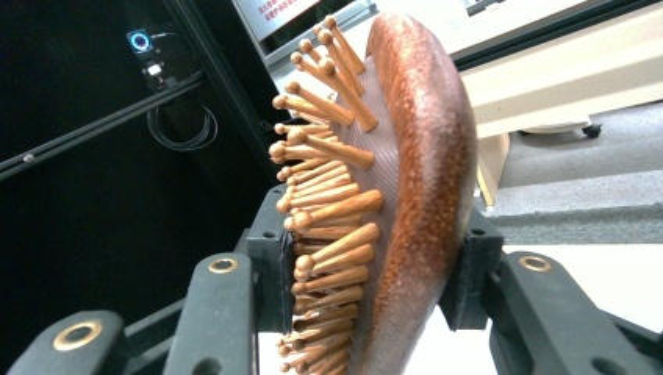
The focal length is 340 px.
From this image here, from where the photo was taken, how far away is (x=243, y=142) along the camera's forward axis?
4.920 ft

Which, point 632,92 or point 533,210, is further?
point 533,210

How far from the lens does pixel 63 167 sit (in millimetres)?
1050

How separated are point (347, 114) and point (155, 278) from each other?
1366 millimetres

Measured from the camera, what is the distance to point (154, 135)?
126.6cm

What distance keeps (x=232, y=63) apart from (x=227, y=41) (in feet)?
0.27

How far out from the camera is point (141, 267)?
3.971 ft

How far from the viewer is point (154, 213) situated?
125.0cm

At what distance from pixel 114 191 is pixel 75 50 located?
18.55 inches

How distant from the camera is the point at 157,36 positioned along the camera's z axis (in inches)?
49.43

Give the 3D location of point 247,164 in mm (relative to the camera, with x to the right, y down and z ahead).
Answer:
(-370, -100, 1519)

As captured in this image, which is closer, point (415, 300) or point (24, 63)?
point (415, 300)

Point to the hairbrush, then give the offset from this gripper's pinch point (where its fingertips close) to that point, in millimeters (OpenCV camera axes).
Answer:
(418,180), offset (8, -8, -45)

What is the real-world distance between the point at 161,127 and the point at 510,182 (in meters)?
1.48

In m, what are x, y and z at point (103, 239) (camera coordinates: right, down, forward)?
(-0.759, 0.177, 1.130)

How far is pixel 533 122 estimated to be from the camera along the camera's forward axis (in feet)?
3.95

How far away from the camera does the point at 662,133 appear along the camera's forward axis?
4.309 ft
